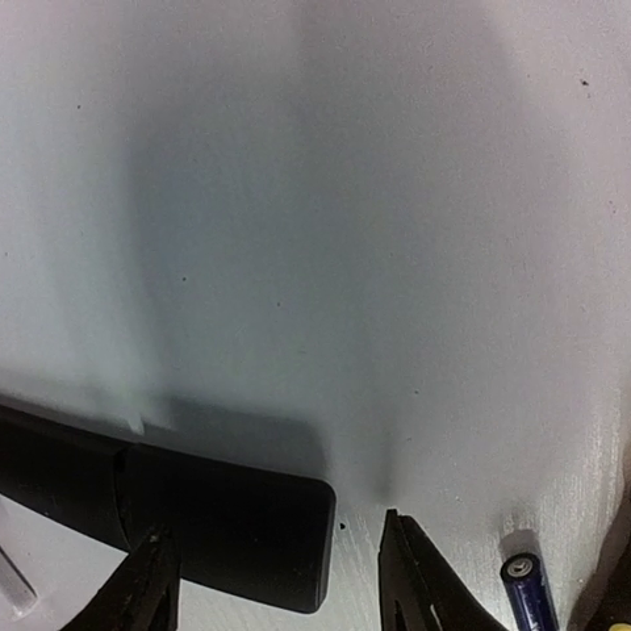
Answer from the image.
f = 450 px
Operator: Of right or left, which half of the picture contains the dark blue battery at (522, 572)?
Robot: right
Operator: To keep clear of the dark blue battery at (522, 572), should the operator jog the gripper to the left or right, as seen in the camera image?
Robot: left
